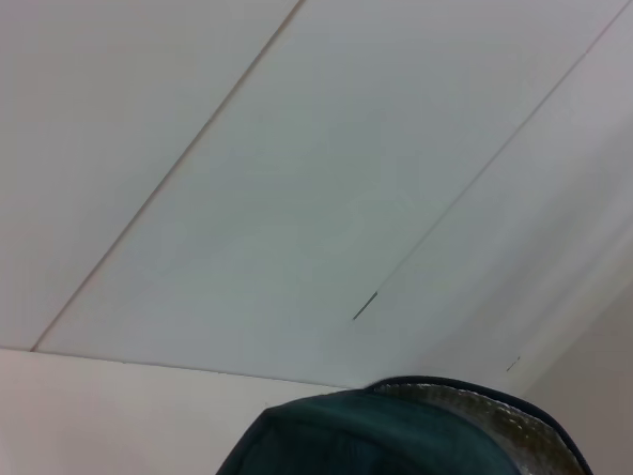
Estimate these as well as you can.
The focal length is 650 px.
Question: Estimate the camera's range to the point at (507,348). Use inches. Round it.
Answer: Around 51 in

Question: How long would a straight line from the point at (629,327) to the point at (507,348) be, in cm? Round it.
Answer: Around 53 cm

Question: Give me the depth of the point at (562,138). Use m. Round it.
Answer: Around 0.81 m

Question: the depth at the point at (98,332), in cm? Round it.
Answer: Around 50 cm

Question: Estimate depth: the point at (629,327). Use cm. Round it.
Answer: Around 164 cm

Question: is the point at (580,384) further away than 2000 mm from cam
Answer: No

